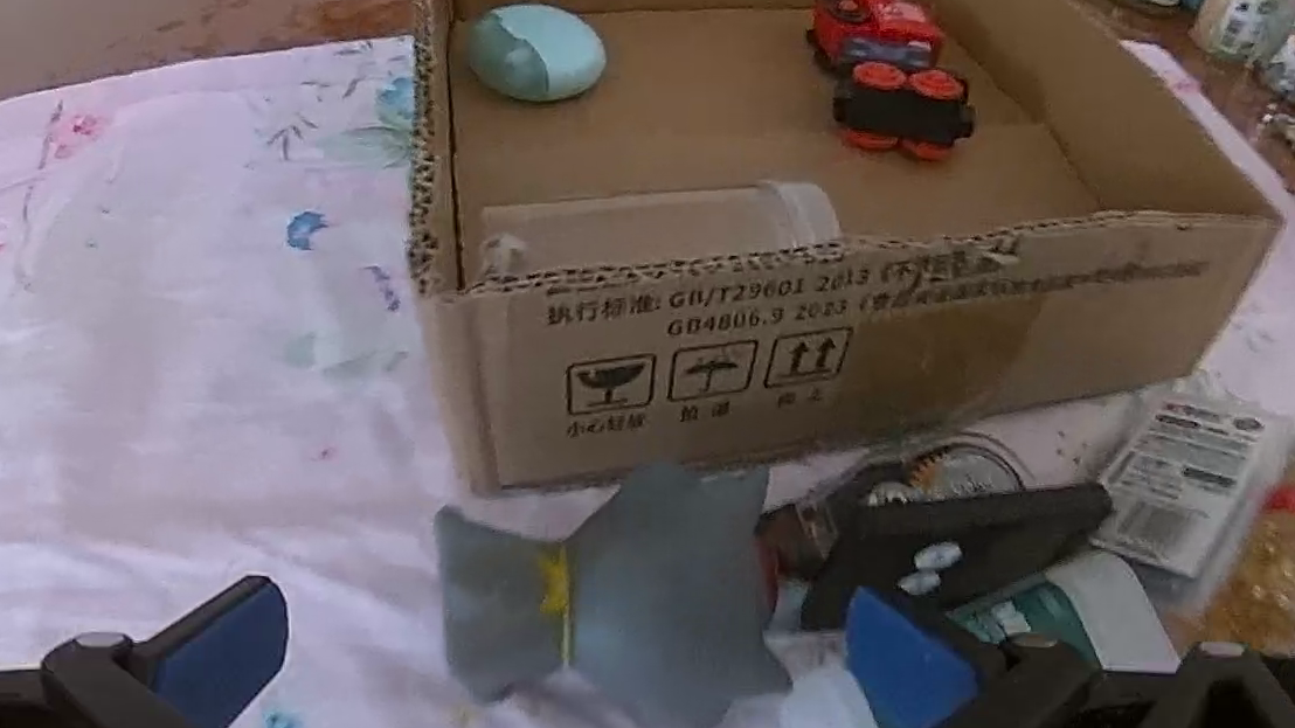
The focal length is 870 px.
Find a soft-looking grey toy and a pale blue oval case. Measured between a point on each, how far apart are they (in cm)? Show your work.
Soft-looking grey toy: pixel (651, 598), depth ≈ 17.2 cm
Pale blue oval case: pixel (528, 50), depth ≈ 30.6 cm
Offset in the image plane ≈ 16.9 cm
Depth offset = 30.6 − 17.2 = 13.4 cm
Distance = √(offset in the image plane² + depth offset²) = √(16.9² + 13.4²) = 21.6 cm
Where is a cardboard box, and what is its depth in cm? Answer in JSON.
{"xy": [1080, 250], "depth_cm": 18.5}
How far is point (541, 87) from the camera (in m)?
0.31
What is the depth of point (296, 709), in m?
0.19
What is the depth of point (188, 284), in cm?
27.6
